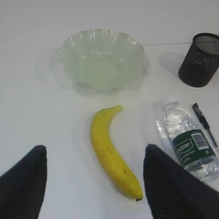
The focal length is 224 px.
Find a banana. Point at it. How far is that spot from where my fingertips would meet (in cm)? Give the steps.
Where the fingertips would meet: pixel (95, 161), depth ≈ 12.0 cm
Banana: pixel (112, 153), depth ≈ 40.1 cm
Forward = object depth − fingertip depth = 40.1 − 12.0 = 28.1 cm
Right of the fingertips ≈ 3.6 cm
Down from the fingertips ≈ 5.9 cm
Distance = √(forward² + right² + down²) = √(28.1² + 3.6² + 5.9²) = 28.9 cm
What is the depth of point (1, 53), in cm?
60.0
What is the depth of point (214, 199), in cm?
7.2
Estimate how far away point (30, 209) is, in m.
0.09
